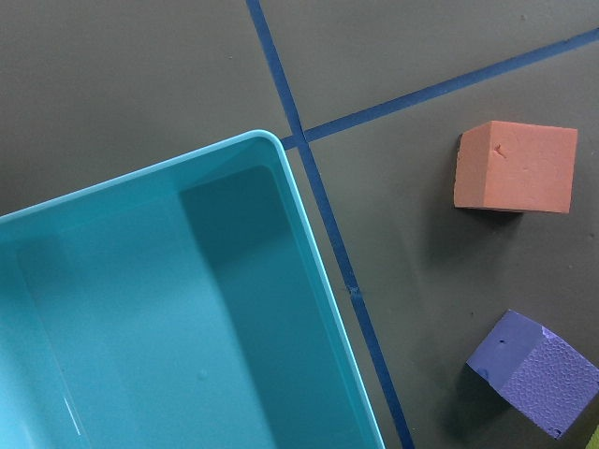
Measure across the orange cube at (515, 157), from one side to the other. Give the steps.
Real span: about 6.0 cm
Edges: (510, 210), (519, 123)
Apparent span = sqrt((519 - 510)^2 + (210 - 123)^2) = 87 px
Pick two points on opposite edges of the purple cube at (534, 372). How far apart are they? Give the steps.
Real span: about 6.0 cm
Edges: (509, 404), (562, 339)
Apparent span = sqrt((562 - 509)^2 + (404 - 339)^2) = 84 px
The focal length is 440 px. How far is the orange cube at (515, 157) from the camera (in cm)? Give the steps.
Distance from the camera = focal length * real span / apparent span = 440 * 6.0 / 87 = 30.3 cm
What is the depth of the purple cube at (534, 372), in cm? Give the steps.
Distance from the camera = focal length * real span / apparent span = 440 * 6.0 / 84 = 31.4 cm
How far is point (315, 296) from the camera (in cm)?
36.1
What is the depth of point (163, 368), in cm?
36.1
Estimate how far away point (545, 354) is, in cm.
31.4
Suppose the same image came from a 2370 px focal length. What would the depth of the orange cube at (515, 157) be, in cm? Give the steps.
Distance from the camera = focal length * real span / apparent span = 2370 * 6.0 / 87 = 163.4 cm
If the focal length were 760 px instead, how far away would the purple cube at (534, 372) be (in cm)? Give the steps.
Distance from the camera = focal length * real span / apparent span = 760 * 6.0 / 84 = 54.3 cm
